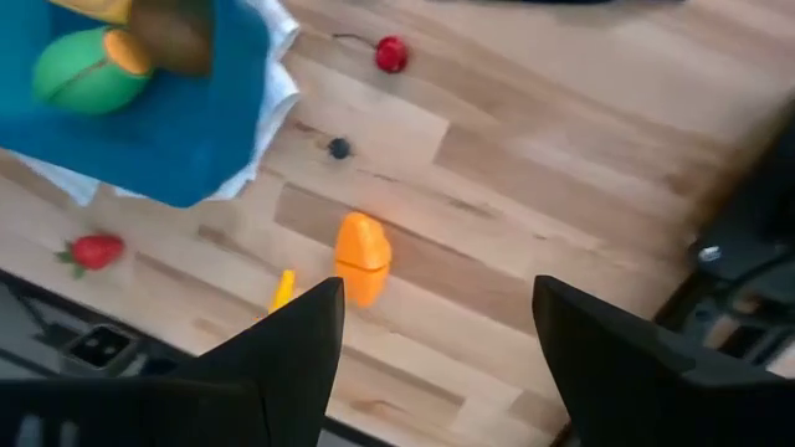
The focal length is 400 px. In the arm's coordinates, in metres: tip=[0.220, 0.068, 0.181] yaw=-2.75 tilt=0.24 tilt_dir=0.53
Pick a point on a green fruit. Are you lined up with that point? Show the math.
Green fruit: pixel (92, 72)
Going straight down, the gripper lands at: (484, 150)
Gap right in the image: about -0.235 m
Gap up in the image: about 0.053 m
Image right, in the arm's axes = (cos(yaw), sin(yaw)) = (cos(-2.75), sin(-2.75)) = (-0.924, -0.382)
Image up, in the arm's axes = (-sin(yaw), cos(yaw)) = (0.382, -0.924)
Move = gap right * image right + gap up * image up = -0.235 * (-0.924, -0.382) + 0.053 * (0.382, -0.924) = (0.237, 0.041) m
Goal = tip + move = (0.220, 0.068) + (0.237, 0.041) = (0.457, 0.109) m
Distance to move = sqrt(0.237^2 + 0.041^2) = 0.241 m
Lined up (within 0.02 m)? 0.241 >= 0.02, so no
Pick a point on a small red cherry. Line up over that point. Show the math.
Small red cherry: pixel (390, 49)
Going straight down, the gripper lands at: (484, 150)
Gap right in the image: about -0.061 m
Gap up in the image: about 0.065 m
Image right, in the arm's axes = (cos(yaw), sin(yaw)) = (cos(-2.75), sin(-2.75)) = (-0.924, -0.382)
Image up, in the arm's axes = (-sin(yaw), cos(yaw)) = (0.382, -0.924)
Move = gap right * image right + gap up * image up = -0.061 * (-0.924, -0.382) + 0.065 * (0.382, -0.924) = (0.081, -0.037) m
Goal = tip + move = (0.220, 0.068) + (0.081, -0.037) = (0.301, 0.031) m
Distance to move = sqrt(0.081^2 + (-0.037)^2) = 0.089 m
Lined up already (within 0.02 m)? 0.089 >= 0.02, so no
